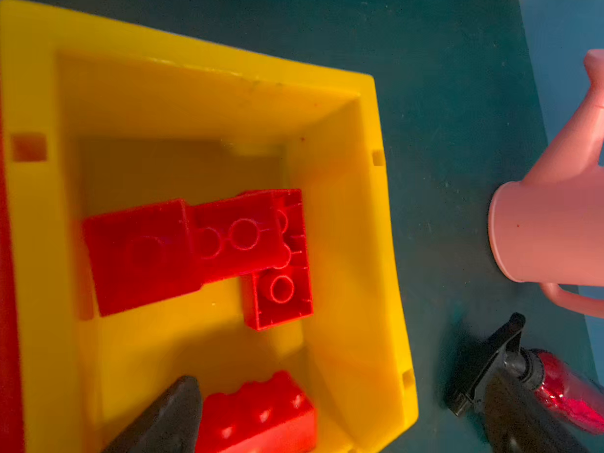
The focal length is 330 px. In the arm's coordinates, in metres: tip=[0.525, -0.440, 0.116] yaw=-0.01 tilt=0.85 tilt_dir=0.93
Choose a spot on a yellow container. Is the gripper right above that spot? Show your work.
Yellow container: pixel (28, 79)
Spot straight below the gripper: (239, 325)
Gap right in the picture ≈ -0.078 m
Gap up in the picture ≈ 0.071 m
Picture right, in the arm's axes = (cos(yaw), sin(yaw)) = (cos(-0.01), sin(-0.01)) = (1.000, -0.010)
Picture up, in the arm's axes = (-sin(yaw), cos(yaw)) = (0.010, 1.000)
Move = gap right · picture right + gap up · picture up = -0.078 · (1.000, -0.010) + 0.071 · (0.010, 1.000) = (-0.077, 0.072) m
Goal = tip + move = (0.525, -0.440) + (-0.077, 0.072) = (0.448, -0.368) m
Length of the move = √((-0.077)² + 0.072²) = 0.105 m
Lined up (within 0.02 m)? 0.105 ≥ 0.02, so no
